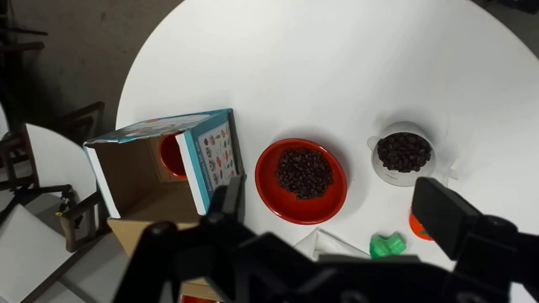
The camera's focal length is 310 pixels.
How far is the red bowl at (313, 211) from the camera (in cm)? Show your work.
True size ≈ 16.5 cm
Edge pixels: (258, 160), (343, 203)
Size in the image = √((343 - 258)² + (203 - 160)²) = 95 px
Distance = focal length · true size / size in the image = 310 · 16.5 / 95 = 53.8 cm
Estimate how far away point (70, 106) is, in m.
1.928
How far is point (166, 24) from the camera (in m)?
0.588
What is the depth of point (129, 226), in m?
0.563
